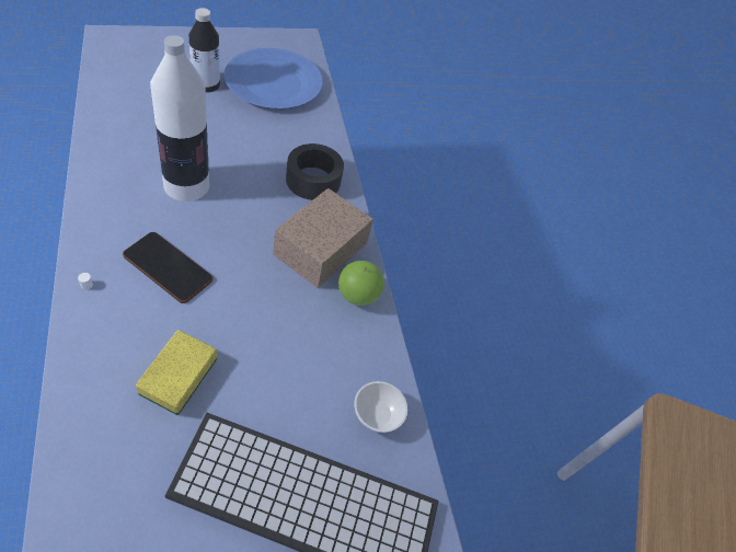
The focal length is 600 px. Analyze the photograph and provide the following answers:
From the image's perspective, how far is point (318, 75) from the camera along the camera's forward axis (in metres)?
1.399

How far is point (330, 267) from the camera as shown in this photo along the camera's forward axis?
1044mm

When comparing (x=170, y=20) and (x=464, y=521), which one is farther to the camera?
(x=170, y=20)

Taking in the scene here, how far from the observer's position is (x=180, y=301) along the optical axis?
3.222 ft

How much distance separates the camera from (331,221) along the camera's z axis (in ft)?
3.476

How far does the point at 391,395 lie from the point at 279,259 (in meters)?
0.323

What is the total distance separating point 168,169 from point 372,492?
65.7 cm

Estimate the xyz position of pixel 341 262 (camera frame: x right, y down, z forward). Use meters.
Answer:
(-0.049, -0.025, 1.076)

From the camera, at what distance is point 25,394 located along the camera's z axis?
150.3cm

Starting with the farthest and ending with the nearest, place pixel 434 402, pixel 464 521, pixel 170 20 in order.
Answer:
1. pixel 170 20
2. pixel 434 402
3. pixel 464 521

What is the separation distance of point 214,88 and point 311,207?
0.461 metres

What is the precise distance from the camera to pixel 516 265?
208.3 centimetres

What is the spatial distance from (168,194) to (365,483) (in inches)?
25.52

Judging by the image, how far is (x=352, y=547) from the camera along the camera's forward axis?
2.615 feet

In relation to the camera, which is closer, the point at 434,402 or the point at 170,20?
the point at 434,402

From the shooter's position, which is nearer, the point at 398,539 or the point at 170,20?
the point at 398,539

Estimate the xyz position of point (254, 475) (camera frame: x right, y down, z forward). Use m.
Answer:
(-0.158, 0.279, 0.827)

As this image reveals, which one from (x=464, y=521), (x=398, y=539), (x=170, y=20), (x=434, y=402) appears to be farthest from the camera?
(x=170, y=20)

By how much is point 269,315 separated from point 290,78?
663mm

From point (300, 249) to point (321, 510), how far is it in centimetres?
42.0

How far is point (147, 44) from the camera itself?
1391 mm

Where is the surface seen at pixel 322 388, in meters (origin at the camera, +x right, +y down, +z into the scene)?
(-0.072, 0.177, 0.942)

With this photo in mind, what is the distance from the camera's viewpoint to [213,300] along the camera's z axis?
1001mm
